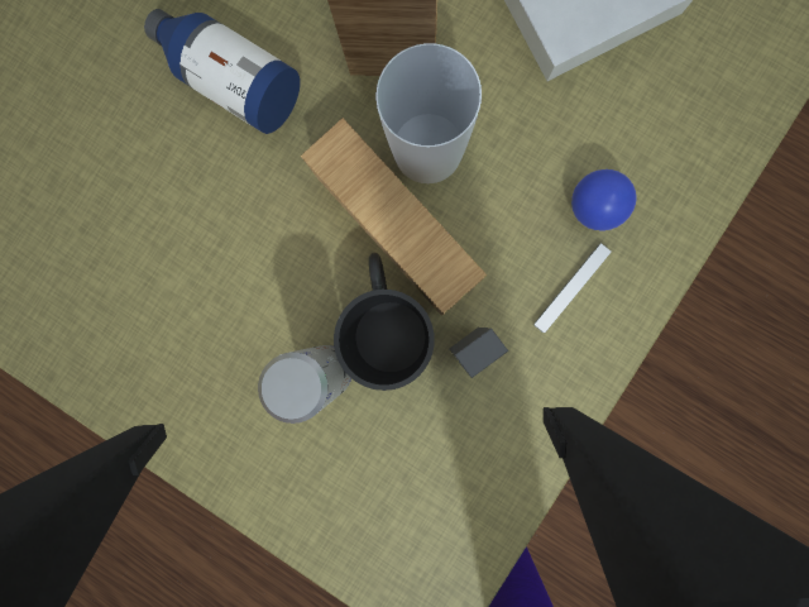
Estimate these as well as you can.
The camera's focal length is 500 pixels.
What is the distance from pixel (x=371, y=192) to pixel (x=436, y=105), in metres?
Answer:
0.122
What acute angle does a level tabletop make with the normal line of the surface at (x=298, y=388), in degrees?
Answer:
90
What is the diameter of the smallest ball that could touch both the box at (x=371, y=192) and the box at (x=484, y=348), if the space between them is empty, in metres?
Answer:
0.031
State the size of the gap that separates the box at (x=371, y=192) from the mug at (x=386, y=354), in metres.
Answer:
0.006
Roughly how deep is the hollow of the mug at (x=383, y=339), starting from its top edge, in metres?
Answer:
0.077
